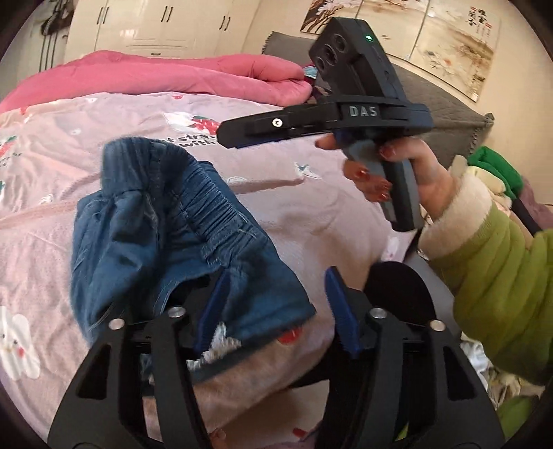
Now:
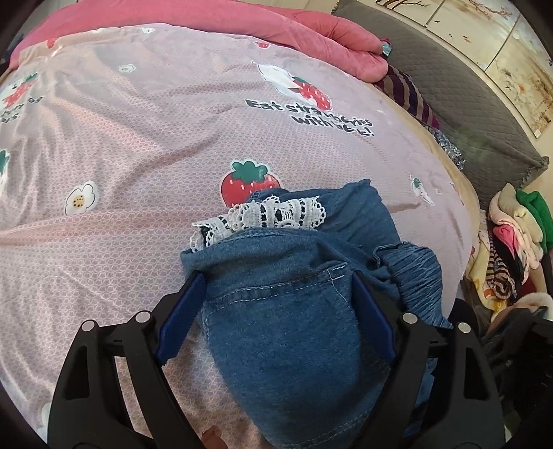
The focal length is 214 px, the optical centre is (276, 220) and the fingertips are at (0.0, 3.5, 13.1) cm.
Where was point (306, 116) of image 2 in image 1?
[192, 141]
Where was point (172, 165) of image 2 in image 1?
[92, 183]
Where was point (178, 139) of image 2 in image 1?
[98, 169]
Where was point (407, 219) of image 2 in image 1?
[280, 192]
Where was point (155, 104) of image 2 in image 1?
[89, 152]
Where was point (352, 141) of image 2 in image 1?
[231, 150]
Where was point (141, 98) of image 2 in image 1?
[81, 150]
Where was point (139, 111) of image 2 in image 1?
[79, 157]
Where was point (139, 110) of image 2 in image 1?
[79, 156]
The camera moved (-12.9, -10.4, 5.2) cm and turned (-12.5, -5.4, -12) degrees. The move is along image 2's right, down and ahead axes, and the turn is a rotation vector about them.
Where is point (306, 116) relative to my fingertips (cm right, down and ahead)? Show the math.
In image 1: (192, 141)
Lens distortion: too large to triangulate
Depth: about 28.6 cm
Right of the camera: about 4.4 cm
Down from the camera: about -15.2 cm
From the fingertips = (right, down, depth) - fingertips = (4.4, -15.2, 28.6) - (0.0, 3.5, 13.1) = (4.4, -18.7, 15.5) cm
If I closed now, would that point be between the fingertips? no
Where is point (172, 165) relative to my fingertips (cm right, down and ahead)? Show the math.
In image 1: (92, 183)
Lens distortion: too large to triangulate
Depth: about 16.1 cm
Right of the camera: about -8.8 cm
Down from the camera: about -4.6 cm
From the fingertips = (right, down, depth) - fingertips = (-8.8, -4.6, 16.1) - (0.0, 3.5, 13.1) = (-8.8, -8.1, 3.0) cm
If I closed now, would that point be between the fingertips? no
